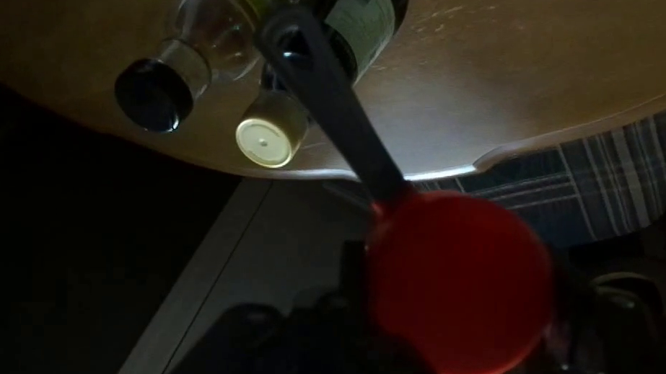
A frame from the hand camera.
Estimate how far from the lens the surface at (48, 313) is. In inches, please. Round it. 36 inches
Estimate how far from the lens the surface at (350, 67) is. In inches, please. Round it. 13 inches
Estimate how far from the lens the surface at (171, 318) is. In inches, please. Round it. 40 inches
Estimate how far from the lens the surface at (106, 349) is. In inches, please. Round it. 37 inches
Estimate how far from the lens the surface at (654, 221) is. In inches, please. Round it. 38 inches
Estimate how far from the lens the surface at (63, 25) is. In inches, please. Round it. 22 inches
